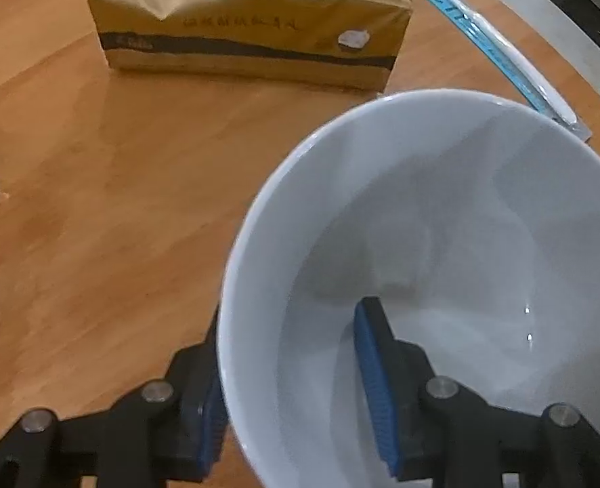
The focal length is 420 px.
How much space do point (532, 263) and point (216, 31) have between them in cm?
16.9

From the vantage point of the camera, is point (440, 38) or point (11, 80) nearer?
point (11, 80)

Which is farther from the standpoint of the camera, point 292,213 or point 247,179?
point 247,179

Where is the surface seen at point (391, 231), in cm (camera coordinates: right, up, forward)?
(3.0, 0.4, 13.5)

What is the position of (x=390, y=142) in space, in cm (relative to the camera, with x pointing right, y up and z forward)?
(2.5, 2.8, 11.2)

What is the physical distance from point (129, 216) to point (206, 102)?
7.4cm

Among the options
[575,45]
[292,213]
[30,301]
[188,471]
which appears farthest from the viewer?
[575,45]

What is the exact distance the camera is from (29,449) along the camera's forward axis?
6.1cm

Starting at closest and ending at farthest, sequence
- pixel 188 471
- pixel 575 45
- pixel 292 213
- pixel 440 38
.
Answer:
pixel 188 471 → pixel 292 213 → pixel 440 38 → pixel 575 45

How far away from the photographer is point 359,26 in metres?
0.169

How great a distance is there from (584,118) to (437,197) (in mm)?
198

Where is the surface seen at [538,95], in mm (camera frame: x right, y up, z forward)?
(160, 96, 231)

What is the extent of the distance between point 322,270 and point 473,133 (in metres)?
0.062

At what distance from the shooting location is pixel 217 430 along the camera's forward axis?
0.272ft

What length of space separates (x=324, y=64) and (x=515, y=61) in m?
0.146

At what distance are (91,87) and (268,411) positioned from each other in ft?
0.670

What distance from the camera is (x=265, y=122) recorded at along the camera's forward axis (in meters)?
0.204

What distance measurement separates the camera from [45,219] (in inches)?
6.88

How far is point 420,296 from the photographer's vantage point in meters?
0.144

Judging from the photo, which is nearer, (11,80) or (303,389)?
(303,389)

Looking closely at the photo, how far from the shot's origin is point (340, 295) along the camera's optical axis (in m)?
0.131

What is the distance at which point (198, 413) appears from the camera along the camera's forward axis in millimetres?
77

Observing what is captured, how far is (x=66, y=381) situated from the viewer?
15.2 centimetres
